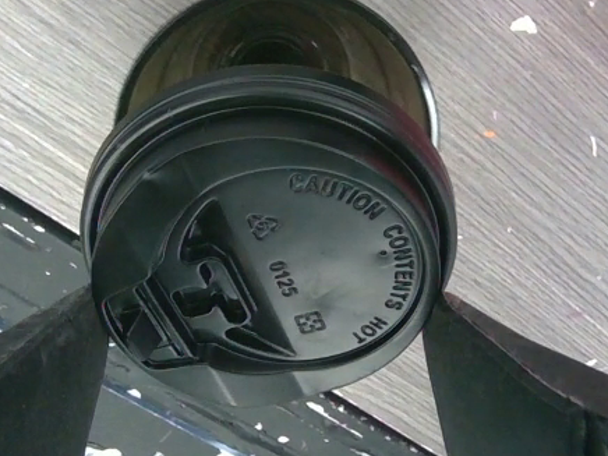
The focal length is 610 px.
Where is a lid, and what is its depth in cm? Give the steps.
Location: (269, 229)
Edges: (91, 265), (451, 200)
Apparent size = √((451 - 91)² + (265 - 200)²) = 366 px
Physical size ≈ 7.9 cm
Depth = focal length · physical size / apparent size = 610 · 7.9 / 366 = 13.2 cm
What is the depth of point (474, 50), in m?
0.247
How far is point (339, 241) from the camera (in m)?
0.127
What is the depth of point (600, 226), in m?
0.285
